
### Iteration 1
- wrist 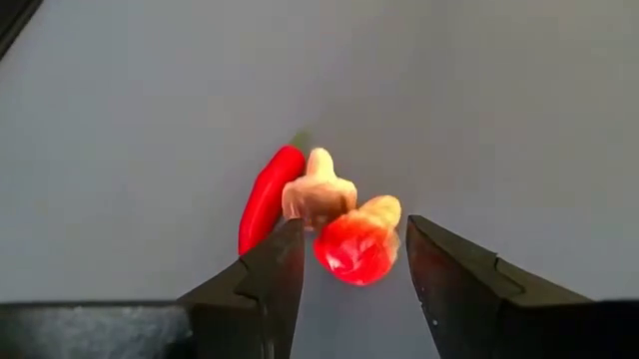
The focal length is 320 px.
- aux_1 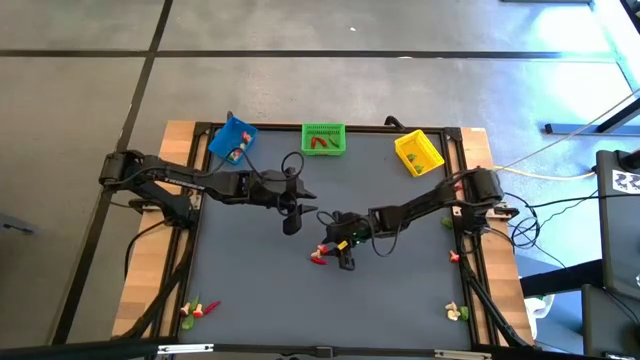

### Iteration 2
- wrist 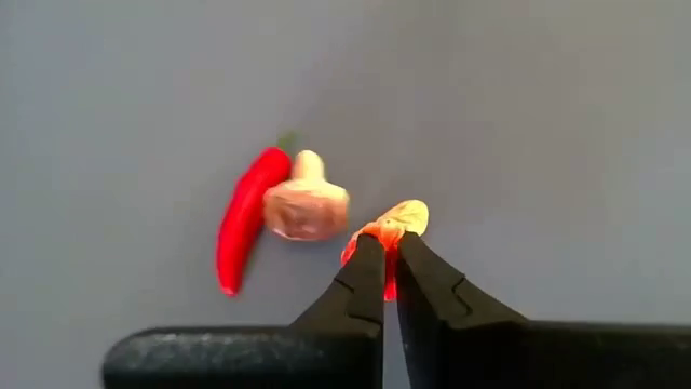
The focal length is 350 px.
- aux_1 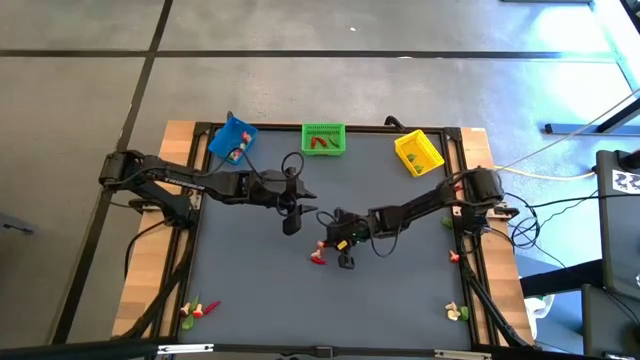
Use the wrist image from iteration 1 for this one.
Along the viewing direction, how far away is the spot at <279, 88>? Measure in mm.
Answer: Approximately 169 mm.
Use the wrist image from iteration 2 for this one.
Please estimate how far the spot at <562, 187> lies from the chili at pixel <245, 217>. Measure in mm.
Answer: Approximately 110 mm.
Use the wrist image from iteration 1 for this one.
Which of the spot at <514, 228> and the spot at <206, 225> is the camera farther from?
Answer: The spot at <206, 225>.
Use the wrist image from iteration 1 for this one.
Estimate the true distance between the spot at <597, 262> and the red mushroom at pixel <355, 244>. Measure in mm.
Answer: Approximately 81 mm.
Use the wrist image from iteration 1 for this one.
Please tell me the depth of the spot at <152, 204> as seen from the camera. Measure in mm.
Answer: Approximately 154 mm.
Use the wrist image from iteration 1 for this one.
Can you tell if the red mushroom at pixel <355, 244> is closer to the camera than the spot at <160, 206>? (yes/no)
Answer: Yes.
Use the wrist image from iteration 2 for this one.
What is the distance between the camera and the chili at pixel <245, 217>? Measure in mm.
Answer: Approximately 118 mm.
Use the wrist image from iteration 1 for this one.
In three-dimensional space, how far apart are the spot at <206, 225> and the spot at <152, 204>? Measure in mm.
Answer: Approximately 33 mm.
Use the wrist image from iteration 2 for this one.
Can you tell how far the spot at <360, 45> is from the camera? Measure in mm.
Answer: Approximately 163 mm.
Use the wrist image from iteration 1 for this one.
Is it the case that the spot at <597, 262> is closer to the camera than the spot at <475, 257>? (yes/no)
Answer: No.
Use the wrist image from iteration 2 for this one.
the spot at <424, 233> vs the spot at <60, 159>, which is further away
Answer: The spot at <60, 159>.
